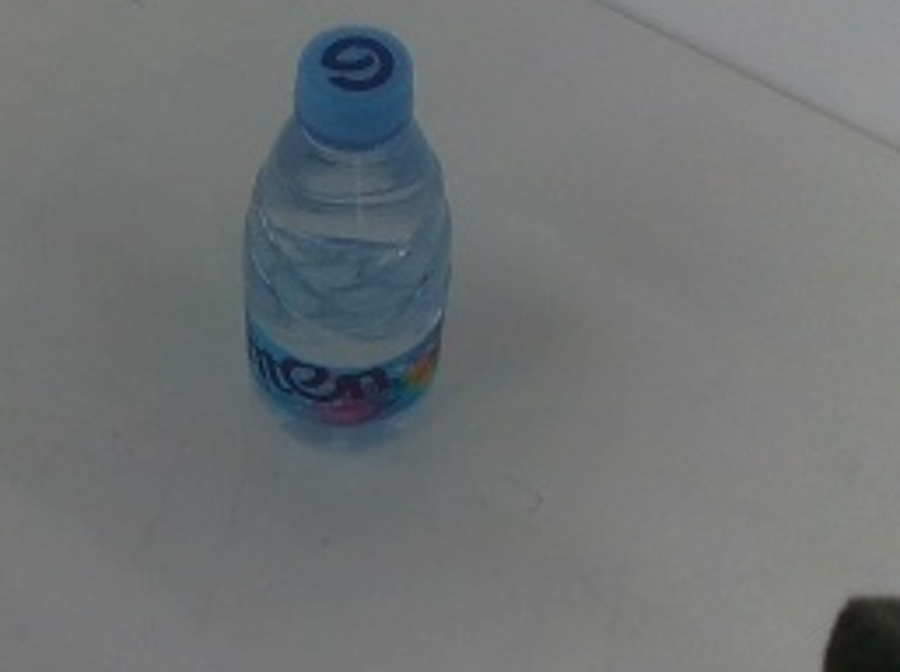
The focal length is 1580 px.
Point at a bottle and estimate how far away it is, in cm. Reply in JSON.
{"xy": [351, 197], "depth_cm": 44.5}
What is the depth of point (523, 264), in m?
0.605
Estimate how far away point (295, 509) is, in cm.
54.6
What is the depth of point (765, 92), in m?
0.652
